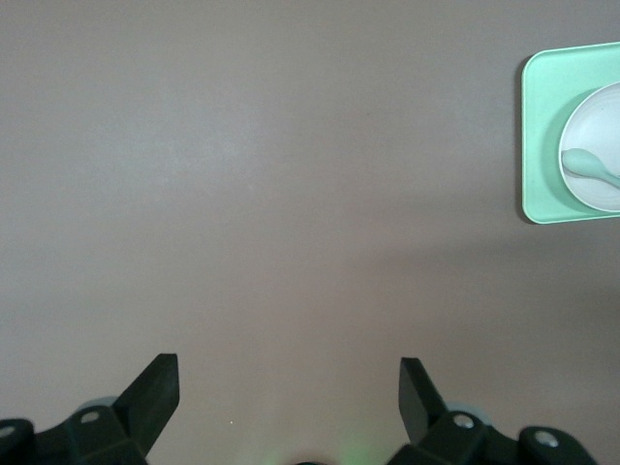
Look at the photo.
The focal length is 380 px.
- Point to the tray. Not visible? Then just say "N/A".
- column 542, row 146
- From where this photo was taken, how far away is the spot at pixel column 427, row 248? Tell me briefly.
- That's 62.9cm.
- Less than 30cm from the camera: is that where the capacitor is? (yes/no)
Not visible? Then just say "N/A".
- N/A
- Less than 100cm from the camera: is that where the spot at pixel column 11, row 196 is? (yes/no)
- Yes
